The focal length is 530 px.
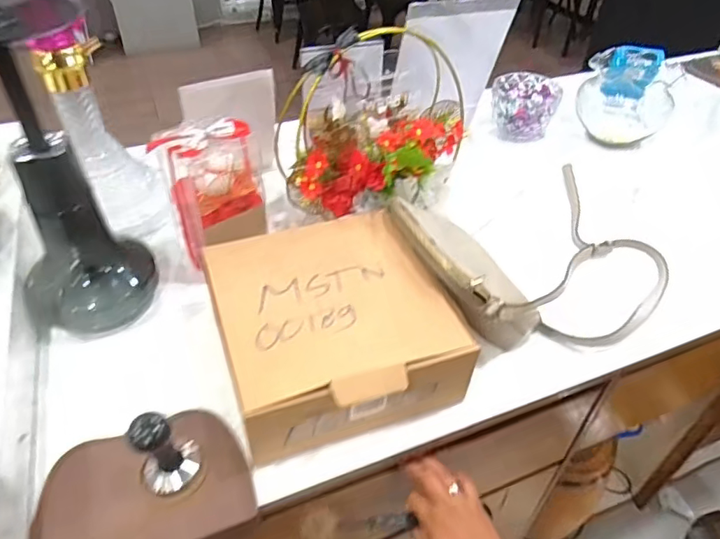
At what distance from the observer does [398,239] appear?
27.51 inches

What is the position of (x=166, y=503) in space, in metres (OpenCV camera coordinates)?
(-0.197, 0.238, 0.538)

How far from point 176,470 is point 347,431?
18.3 cm

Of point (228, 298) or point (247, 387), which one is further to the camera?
point (228, 298)

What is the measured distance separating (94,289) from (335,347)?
368 mm

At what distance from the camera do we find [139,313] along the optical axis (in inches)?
28.99

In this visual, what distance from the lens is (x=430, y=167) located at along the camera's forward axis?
822 mm

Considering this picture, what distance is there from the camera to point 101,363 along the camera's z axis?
0.674m

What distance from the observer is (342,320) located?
0.580 metres

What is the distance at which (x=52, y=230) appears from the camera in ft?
2.130

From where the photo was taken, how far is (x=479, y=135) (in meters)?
1.219

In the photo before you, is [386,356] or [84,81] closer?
[386,356]

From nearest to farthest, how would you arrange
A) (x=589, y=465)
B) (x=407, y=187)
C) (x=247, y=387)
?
1. (x=247, y=387)
2. (x=407, y=187)
3. (x=589, y=465)

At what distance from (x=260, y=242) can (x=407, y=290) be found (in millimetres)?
208

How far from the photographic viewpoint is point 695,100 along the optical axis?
4.703 feet

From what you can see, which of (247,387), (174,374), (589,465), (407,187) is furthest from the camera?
(589,465)

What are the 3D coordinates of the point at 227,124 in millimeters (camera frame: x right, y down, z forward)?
(-179, -196, 715)

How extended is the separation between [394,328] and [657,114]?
2.965 feet

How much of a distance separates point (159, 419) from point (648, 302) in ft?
2.253

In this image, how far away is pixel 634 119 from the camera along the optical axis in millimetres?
1189

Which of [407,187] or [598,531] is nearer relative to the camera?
[407,187]

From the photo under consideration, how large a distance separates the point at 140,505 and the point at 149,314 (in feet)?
0.898

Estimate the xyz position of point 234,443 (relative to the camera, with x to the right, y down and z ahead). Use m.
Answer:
(-0.138, 0.192, 0.583)
